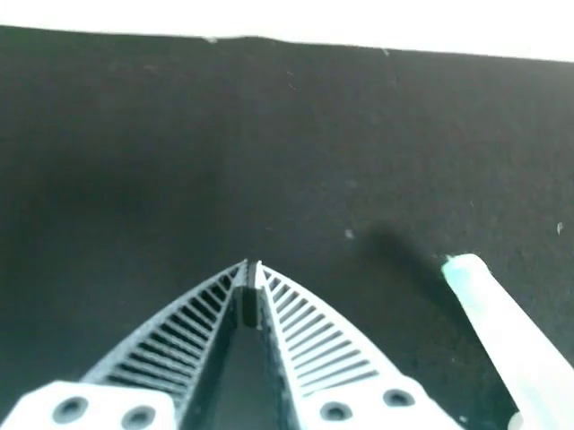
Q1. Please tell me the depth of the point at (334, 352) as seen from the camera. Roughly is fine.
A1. 9 centimeters.

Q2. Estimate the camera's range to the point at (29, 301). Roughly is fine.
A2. 31 centimeters.

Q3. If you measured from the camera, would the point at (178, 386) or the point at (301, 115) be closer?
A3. The point at (178, 386).

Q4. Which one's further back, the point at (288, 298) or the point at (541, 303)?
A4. The point at (541, 303).

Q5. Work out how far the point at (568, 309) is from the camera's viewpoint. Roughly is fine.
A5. 31 centimeters.

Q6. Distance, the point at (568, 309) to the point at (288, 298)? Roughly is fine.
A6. 29 centimeters.

